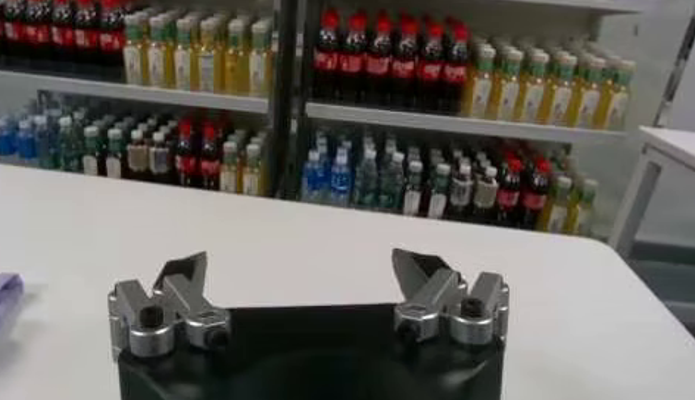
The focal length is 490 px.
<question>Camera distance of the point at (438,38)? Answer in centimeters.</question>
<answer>Maybe 133.1 cm.</answer>
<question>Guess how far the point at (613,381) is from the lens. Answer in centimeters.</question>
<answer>Approximately 40.1 cm.</answer>
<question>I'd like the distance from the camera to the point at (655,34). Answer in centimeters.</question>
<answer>128.9 cm, roughly.</answer>
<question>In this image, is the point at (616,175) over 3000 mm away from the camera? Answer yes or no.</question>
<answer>No.</answer>
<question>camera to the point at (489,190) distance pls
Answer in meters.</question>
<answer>Close to 1.446 m.</answer>
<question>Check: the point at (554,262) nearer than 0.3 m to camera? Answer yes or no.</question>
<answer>No.</answer>
